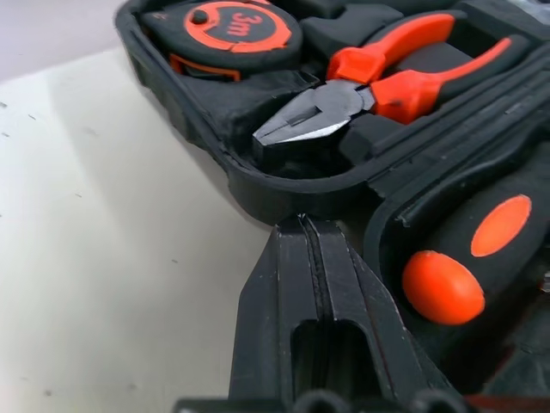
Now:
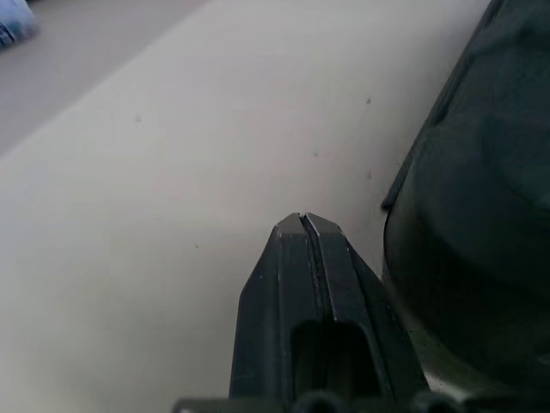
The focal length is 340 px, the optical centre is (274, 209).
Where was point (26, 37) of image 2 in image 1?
out of view
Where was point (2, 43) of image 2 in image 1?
out of view
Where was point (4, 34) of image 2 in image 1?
out of view
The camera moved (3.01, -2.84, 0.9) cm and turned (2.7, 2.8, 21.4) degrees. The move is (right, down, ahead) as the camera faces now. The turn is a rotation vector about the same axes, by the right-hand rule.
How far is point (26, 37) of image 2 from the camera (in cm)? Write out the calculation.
Same point in image 1: out of view, so can't triangulate
Depth by eye ≈ 25.7 cm
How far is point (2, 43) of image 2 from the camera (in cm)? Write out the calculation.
Same point in image 1: out of view, so can't triangulate
Depth by eye ≈ 24.7 cm
